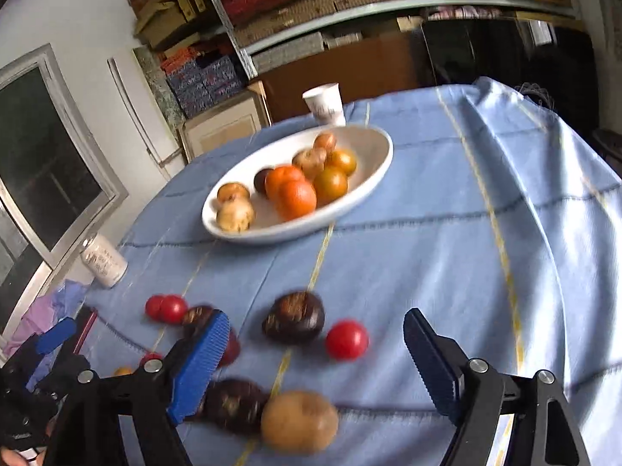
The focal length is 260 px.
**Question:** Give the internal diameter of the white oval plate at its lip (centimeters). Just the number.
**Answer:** 24.5

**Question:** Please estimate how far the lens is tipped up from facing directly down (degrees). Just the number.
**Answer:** 53

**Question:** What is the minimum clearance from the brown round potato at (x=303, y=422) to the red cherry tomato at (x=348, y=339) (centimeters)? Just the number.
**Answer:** 2.7

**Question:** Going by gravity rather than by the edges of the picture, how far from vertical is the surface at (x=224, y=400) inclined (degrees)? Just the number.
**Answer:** 87

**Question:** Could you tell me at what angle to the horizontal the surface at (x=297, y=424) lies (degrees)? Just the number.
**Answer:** 17

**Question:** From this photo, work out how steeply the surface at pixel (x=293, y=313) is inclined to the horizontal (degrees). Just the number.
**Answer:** 8

